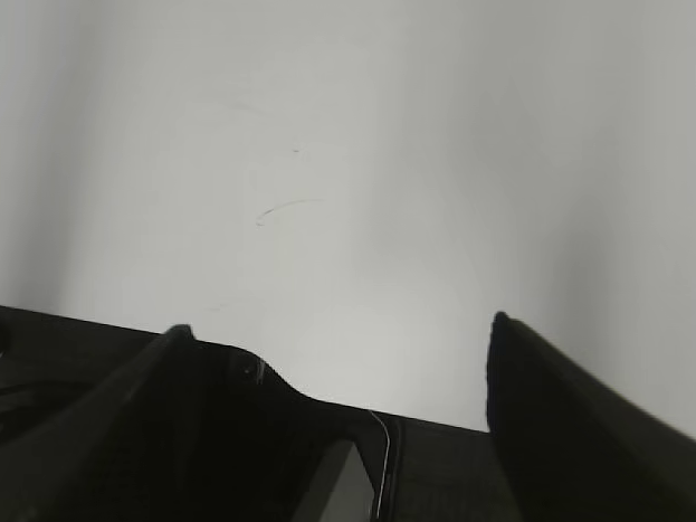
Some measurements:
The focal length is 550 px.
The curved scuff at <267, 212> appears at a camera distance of 38.3 cm.
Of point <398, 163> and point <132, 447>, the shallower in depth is point <132, 447>.
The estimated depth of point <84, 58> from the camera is 40.4 cm.
